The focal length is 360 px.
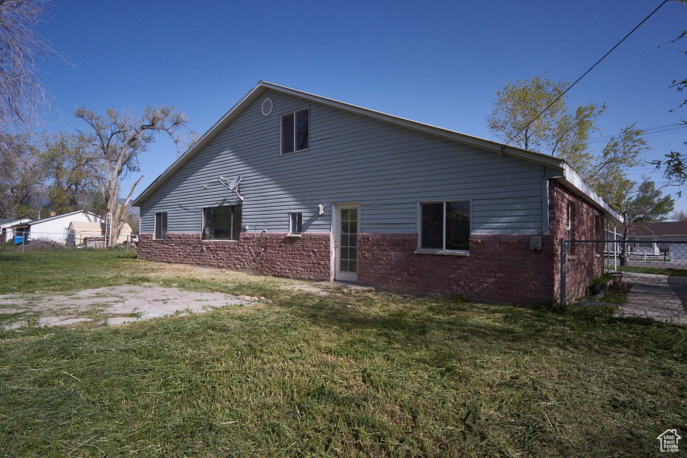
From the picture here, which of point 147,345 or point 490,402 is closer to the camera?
point 490,402

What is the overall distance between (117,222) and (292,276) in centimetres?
3337

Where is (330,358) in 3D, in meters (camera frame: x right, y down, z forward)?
(-0.14, 1.35, 3.71)

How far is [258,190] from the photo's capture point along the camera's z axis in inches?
461

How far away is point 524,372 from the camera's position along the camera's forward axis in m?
3.45

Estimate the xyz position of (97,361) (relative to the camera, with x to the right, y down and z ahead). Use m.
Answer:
(-2.39, 1.29, 3.46)

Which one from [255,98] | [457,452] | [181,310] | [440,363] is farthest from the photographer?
[255,98]

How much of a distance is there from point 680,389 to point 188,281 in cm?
948

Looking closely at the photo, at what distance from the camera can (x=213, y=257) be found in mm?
13078

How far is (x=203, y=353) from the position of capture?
3799mm

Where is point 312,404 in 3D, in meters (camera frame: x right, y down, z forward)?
(-0.24, 1.33, 2.70)

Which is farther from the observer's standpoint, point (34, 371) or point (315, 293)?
point (315, 293)

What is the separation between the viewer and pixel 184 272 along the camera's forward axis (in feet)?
39.1

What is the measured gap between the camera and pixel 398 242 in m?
8.46

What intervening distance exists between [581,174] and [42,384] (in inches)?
1132

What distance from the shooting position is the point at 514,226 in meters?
6.91

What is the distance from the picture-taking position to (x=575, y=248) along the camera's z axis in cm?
882

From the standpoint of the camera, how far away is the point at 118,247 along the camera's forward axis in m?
31.6

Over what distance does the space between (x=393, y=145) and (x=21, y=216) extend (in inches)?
2166

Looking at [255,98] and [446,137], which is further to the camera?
[255,98]

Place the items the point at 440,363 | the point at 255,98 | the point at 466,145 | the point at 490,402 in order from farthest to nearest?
the point at 255,98
the point at 466,145
the point at 440,363
the point at 490,402

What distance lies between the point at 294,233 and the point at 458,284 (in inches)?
204

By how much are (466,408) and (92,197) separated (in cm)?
6386
